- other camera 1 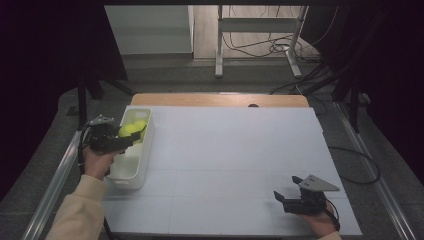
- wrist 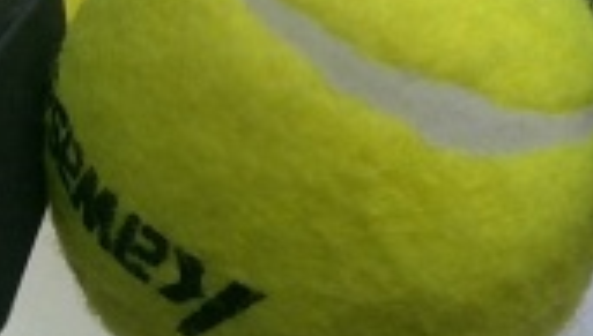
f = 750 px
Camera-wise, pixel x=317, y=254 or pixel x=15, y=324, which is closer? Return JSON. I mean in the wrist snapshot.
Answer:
{"value": "pixel x=317, y=254"}
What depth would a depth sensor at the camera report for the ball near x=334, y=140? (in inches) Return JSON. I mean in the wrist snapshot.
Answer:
{"value_in": 2.7}
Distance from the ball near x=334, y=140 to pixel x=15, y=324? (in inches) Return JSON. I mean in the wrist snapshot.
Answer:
{"value_in": 6.7}
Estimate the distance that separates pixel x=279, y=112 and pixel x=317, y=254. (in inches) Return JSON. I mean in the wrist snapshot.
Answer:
{"value_in": 0.5}
